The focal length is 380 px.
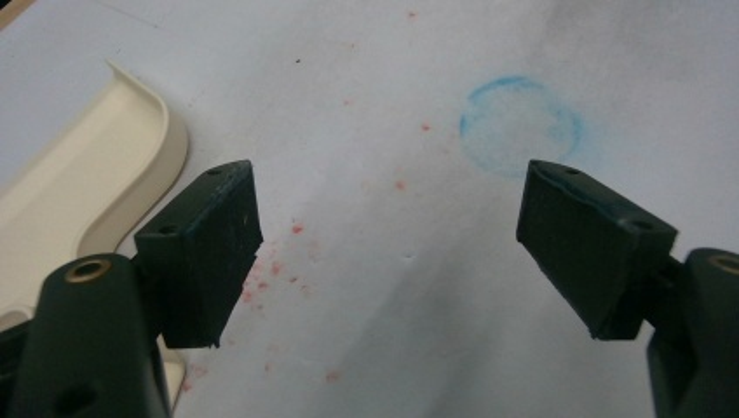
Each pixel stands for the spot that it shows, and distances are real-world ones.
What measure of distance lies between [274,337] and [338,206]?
0.06 m

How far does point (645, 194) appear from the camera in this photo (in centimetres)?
12.9

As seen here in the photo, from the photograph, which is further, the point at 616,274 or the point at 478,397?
the point at 478,397

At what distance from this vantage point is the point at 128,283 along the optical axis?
6.8 centimetres

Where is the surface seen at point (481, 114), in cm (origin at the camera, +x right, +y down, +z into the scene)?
(4.7, -4.0, 15.8)

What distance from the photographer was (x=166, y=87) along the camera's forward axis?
8.61 inches

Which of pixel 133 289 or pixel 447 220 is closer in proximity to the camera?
pixel 133 289

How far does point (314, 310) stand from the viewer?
14.0 cm

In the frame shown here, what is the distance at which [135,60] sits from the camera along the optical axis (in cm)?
23.9

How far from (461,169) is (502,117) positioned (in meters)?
0.03

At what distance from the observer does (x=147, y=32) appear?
0.25 metres

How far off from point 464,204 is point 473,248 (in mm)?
18

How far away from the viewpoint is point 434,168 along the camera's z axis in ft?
0.50

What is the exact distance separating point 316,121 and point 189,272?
119mm

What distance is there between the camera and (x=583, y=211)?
8.1cm

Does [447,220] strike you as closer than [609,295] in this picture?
No

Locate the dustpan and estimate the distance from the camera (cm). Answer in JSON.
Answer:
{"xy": [89, 183], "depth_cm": 19.8}

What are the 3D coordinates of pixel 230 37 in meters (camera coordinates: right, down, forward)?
(-0.083, -0.102, 0.224)

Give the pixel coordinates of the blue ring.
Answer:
(522, 128)
